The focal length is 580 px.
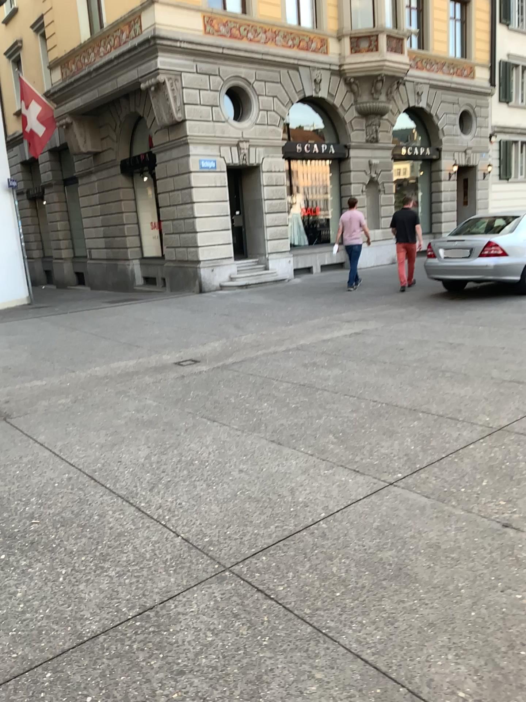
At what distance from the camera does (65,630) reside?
2.23m

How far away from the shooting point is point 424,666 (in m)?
1.90

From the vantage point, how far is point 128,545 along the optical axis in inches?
110

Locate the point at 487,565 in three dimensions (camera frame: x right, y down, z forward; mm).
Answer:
(918, 886, 2400)

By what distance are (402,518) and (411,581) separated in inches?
20.2

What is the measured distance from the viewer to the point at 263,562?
2547mm

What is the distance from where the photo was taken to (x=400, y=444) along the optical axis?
378 centimetres

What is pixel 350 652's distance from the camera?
1.98 meters

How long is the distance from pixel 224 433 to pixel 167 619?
2.07 metres

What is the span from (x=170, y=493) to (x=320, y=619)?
139 centimetres

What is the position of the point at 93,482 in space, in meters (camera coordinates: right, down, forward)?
(-1.04, 0.81, 3.56)

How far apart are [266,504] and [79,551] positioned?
37.4 inches

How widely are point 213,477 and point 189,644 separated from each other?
143 centimetres

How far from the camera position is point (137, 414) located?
16.0 feet

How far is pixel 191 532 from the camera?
9.37 feet

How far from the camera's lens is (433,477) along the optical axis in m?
3.25

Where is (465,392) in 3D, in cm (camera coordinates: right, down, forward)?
(161, 35, 468)
